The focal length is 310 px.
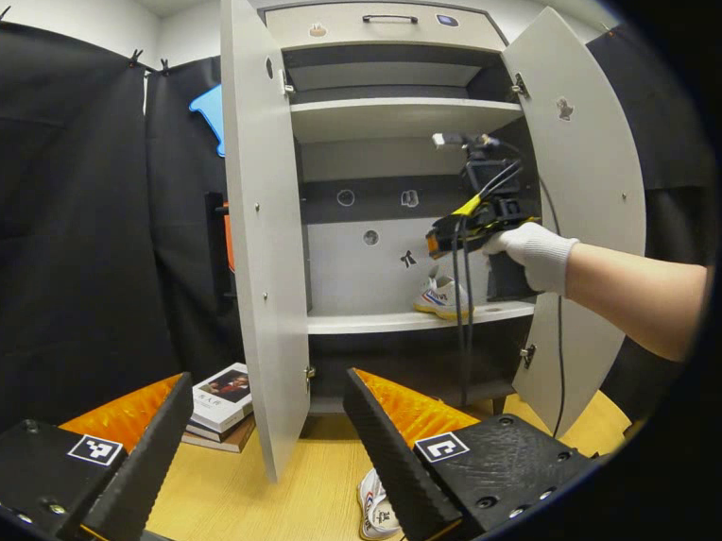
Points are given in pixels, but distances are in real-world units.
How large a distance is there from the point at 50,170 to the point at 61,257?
0.898 feet

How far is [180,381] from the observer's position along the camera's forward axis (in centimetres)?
12.1

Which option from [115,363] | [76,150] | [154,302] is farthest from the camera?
[154,302]

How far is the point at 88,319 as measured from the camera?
561mm

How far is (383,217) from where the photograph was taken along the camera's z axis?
2.354 ft

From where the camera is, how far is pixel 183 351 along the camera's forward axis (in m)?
0.95

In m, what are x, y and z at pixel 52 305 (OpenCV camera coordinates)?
(-0.744, 0.128, 0.450)

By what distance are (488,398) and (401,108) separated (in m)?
0.64

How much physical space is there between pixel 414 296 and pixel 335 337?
0.768ft

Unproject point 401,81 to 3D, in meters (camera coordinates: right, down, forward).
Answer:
(0.137, -0.514, 0.611)

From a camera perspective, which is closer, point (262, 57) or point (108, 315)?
point (262, 57)

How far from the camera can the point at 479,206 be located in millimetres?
380

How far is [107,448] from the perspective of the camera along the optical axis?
51 millimetres

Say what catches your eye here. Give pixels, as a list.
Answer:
- drawer (381, 24)

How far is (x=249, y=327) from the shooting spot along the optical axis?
0.24 meters

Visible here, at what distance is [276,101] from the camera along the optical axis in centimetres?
33.8

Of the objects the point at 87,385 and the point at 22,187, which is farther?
the point at 87,385

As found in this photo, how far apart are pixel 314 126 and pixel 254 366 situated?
50.4 cm
